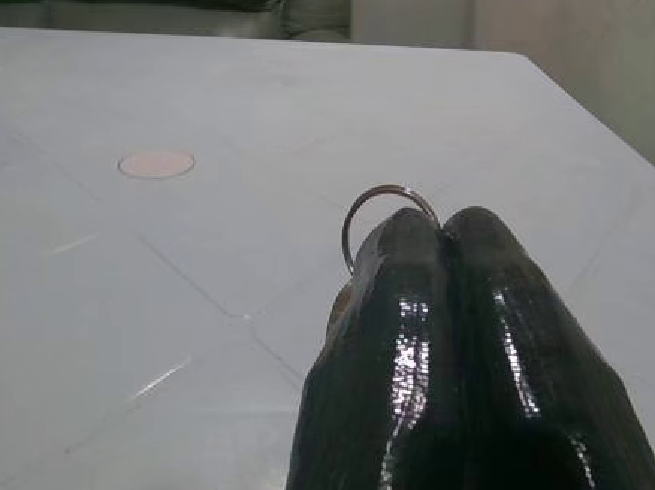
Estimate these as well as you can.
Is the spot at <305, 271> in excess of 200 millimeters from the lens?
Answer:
yes
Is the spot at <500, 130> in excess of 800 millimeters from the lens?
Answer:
no
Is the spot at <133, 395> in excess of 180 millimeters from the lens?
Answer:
yes
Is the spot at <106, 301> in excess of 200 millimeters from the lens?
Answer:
yes
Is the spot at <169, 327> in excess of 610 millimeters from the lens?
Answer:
no
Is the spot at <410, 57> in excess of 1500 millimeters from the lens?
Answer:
no
